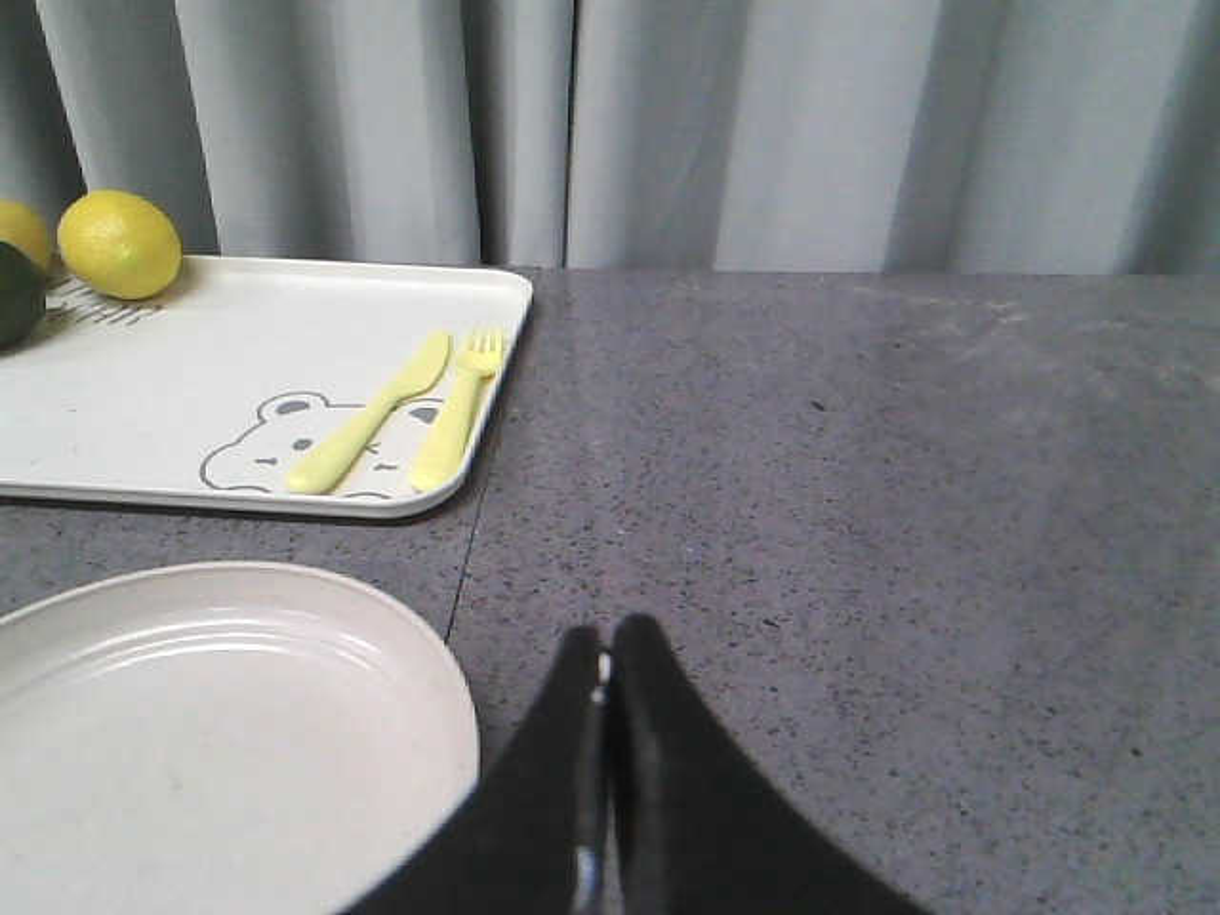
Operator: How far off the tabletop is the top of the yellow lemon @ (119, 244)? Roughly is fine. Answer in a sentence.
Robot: It reaches 3 in.
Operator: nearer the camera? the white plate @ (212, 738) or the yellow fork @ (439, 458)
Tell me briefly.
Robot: The white plate.
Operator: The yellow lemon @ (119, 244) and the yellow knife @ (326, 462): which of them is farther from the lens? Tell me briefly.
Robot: the yellow lemon
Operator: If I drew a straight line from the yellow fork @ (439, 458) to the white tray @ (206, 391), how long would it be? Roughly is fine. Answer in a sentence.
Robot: They're about 6 in apart.
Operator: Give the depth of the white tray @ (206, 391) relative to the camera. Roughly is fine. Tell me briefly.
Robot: Looks like 20 in.
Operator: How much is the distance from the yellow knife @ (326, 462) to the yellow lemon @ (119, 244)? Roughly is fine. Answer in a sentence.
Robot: That's roughly 9 in.
